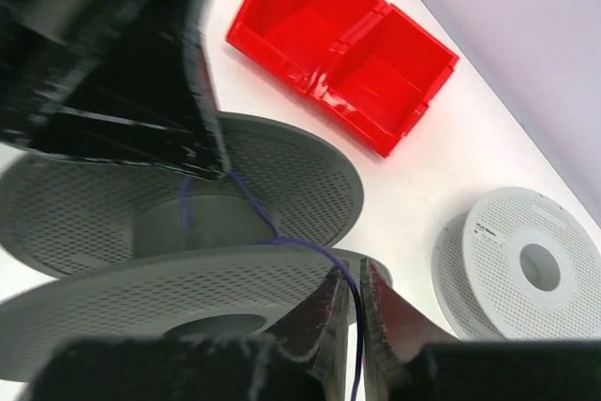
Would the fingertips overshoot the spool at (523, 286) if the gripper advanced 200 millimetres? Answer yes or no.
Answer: yes
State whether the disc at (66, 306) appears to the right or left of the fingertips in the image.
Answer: left
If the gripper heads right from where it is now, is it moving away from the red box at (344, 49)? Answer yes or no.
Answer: yes
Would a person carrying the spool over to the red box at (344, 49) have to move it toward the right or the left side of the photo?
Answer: left
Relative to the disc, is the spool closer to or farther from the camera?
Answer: farther
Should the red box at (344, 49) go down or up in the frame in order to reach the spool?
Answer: down
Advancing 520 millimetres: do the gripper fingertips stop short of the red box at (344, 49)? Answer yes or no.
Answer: no
